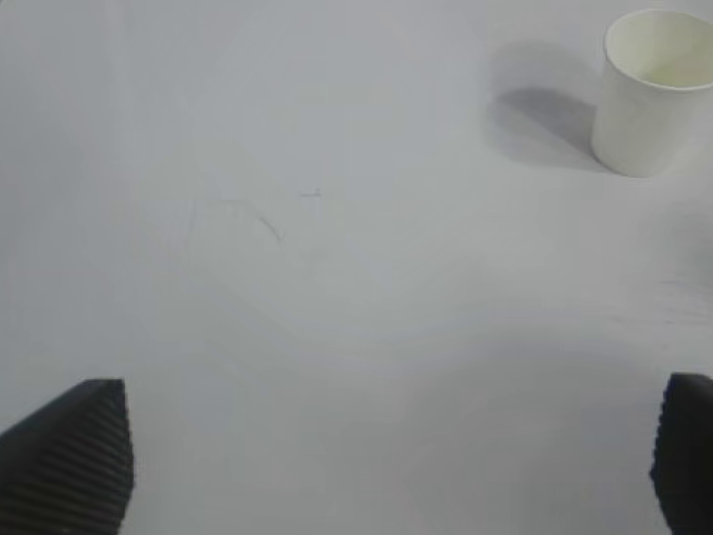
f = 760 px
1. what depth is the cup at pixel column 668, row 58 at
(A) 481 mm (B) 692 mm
A
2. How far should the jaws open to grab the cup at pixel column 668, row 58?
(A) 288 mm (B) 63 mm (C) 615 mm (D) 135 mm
B
